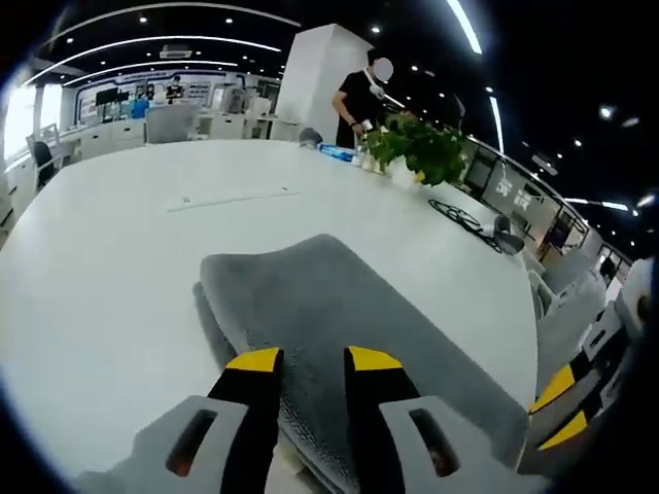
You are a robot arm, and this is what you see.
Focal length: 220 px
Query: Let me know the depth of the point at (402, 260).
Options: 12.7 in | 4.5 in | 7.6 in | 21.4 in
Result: 12.7 in
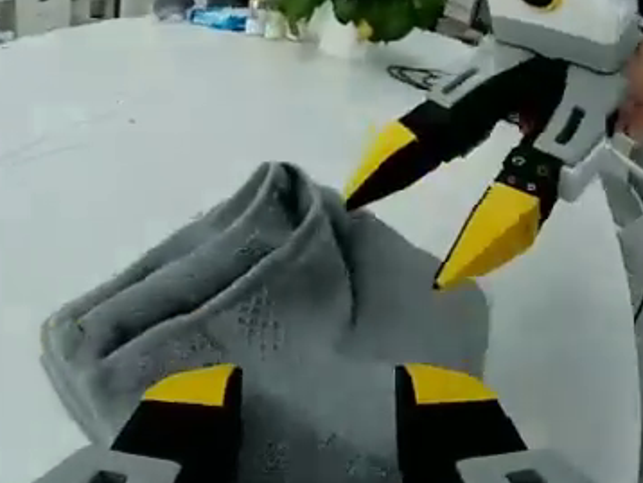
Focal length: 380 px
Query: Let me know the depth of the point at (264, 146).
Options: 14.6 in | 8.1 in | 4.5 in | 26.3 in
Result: 14.6 in
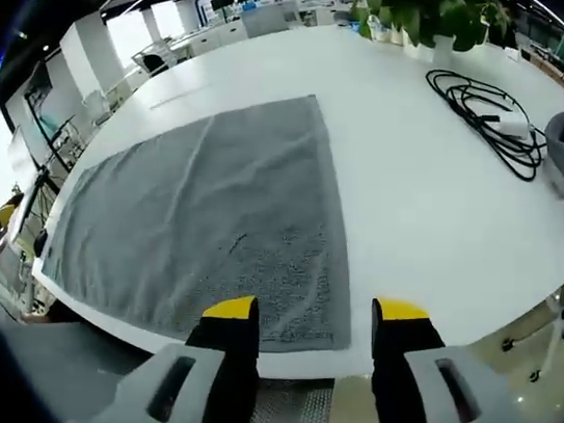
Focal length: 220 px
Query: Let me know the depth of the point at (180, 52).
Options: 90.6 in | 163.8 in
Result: 90.6 in
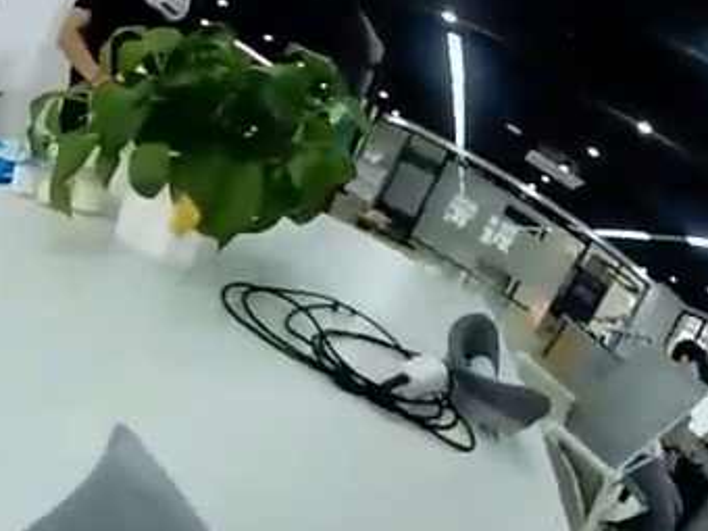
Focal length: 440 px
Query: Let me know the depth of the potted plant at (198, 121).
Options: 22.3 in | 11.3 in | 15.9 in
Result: 15.9 in
